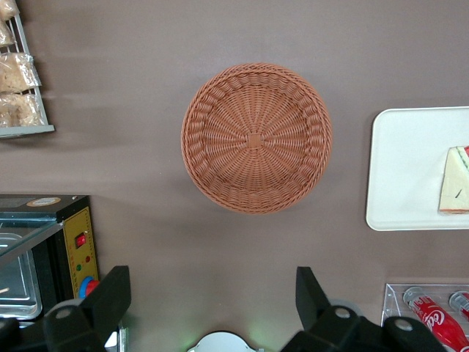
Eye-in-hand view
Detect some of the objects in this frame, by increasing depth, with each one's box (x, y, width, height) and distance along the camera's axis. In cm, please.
- black toaster oven: [0, 194, 99, 128]; 53.8 cm
- plastic-wrapped bread: [0, 53, 40, 39]; 55.6 cm
- red Coca-Cola bottle: [403, 287, 66, 65]; 55.9 cm
- gray wire rack: [0, 15, 55, 123]; 56.4 cm
- plastic-wrapped bread: [0, 100, 16, 28]; 57.9 cm
- plastic-wrapped bread: [0, 94, 45, 33]; 58.0 cm
- round wicker basket: [182, 63, 150, 150]; 59.3 cm
- white rectangular tray: [366, 106, 103, 125]; 59.5 cm

